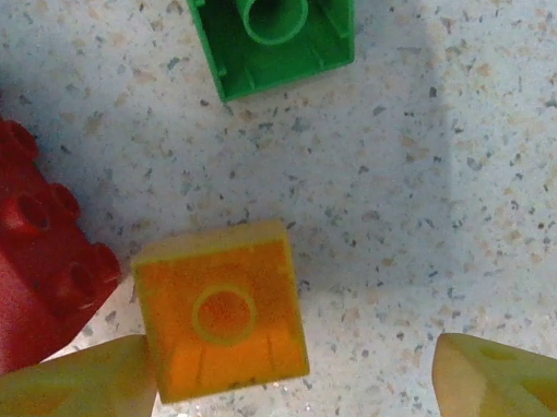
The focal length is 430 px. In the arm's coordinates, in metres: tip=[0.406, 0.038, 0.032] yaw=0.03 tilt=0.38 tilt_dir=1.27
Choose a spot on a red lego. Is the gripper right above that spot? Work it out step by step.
Red lego: pixel (3, 259)
Spot straight below the gripper: (295, 356)
Gap right in the image ≈ -0.051 m
Gap up in the image ≈ 0.027 m
Image right, in the arm's axes = (cos(yaw), sin(yaw)) = (cos(0.03), sin(0.03)) = (1.000, 0.030)
Image up, in the arm's axes = (-sin(yaw), cos(yaw)) = (-0.030, 1.000)
Move = gap right · image right + gap up · image up = -0.051 · (1.000, 0.030) + 0.027 · (-0.030, 1.000) = (-0.052, 0.025) m
New position = tip + move = (0.406, 0.038) + (-0.052, 0.025) = (0.354, 0.063) m
Length of the move = √((-0.052)² + 0.025²) = 0.058 m
Lined up (within 0.02 m)? 0.058 ≥ 0.02, so no
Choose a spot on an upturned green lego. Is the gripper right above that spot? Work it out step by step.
Upturned green lego: pixel (265, 8)
Spot straight below the gripper: (295, 356)
Gap right in the image ≈ -0.004 m
Gap up in the image ≈ 0.074 m
Image right, in the arm's axes = (cos(yaw), sin(yaw)) = (cos(0.03), sin(0.03)) = (1.000, 0.030)
Image up, in the arm's axes = (-sin(yaw), cos(yaw)) = (-0.030, 1.000)
Move = gap right · image right + gap up · image up = -0.004 · (1.000, 0.030) + 0.074 · (-0.030, 1.000) = (-0.006, 0.074) m
New position = tip + move = (0.406, 0.038) + (-0.006, 0.074) = (0.400, 0.112) m
Length of the move = √((-0.006)² + 0.074²) = 0.074 m
Lined up (within 0.02 m)? 0.074 ≥ 0.02, so no
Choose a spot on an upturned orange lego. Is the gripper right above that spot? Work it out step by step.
Upturned orange lego: pixel (222, 313)
Spot straight below the gripper: (295, 356)
Gap right in the image ≈ -0.015 m
Gap up in the image ≈ 0.011 m
Image right, in the arm's axes = (cos(yaw), sin(yaw)) = (cos(0.03), sin(0.03)) = (1.000, 0.030)
Image up, in the arm's axes = (-sin(yaw), cos(yaw)) = (-0.030, 1.000)
Move = gap right · image right + gap up · image up = -0.015 · (1.000, 0.030) + 0.011 · (-0.030, 1.000) = (-0.015, 0.011) m
New position = tip + move = (0.406, 0.038) + (-0.015, 0.011) = (0.391, 0.049) m
Length of the move = √((-0.015)² + 0.011²) = 0.019 m
Lined up (within 0.02 m)? 0.019 < 0.02, so yes
